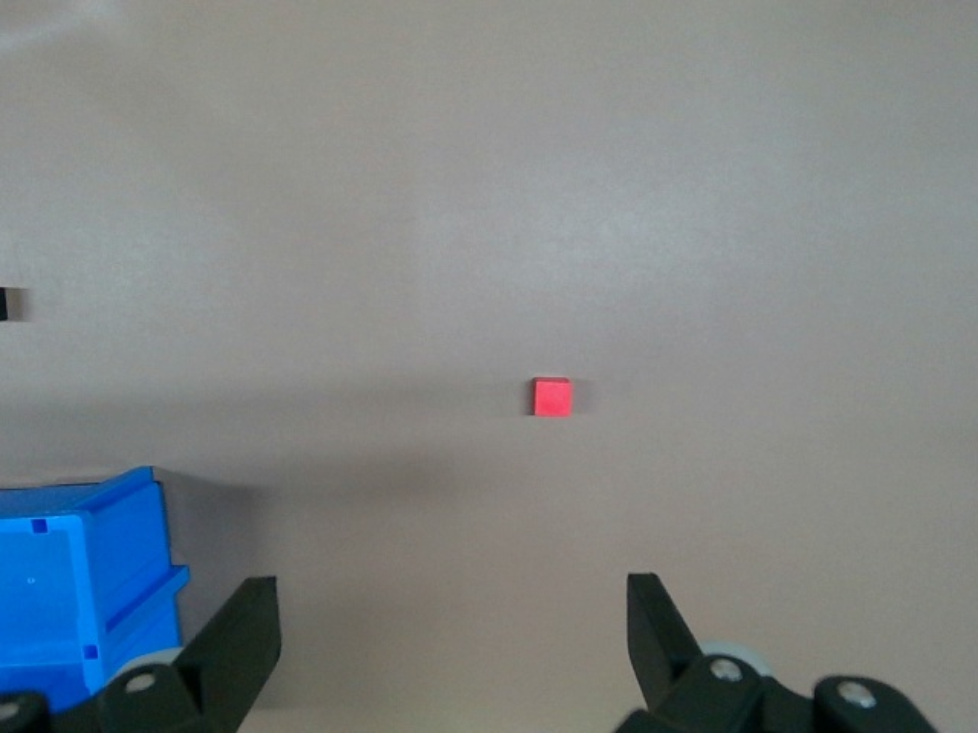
Prompt: What depth does the camera see the large blue bin at?
Response: The large blue bin has a depth from the camera of 50.7 cm.

Prompt: With the gripper opened to 7.9 cm, will the red cube @ (552, 397) fit between the fingers? Return a boolean.
Response: true

Prompt: What is the distance between the camera and the red cube @ (552, 397)?
Response: The image puts the red cube @ (552, 397) at a depth of 59.6 cm.

Prompt: How far away from the viewer does the black cube @ (0, 304) sit?
Response: In camera coordinates, the black cube @ (0, 304) has a depth of 62.2 cm.

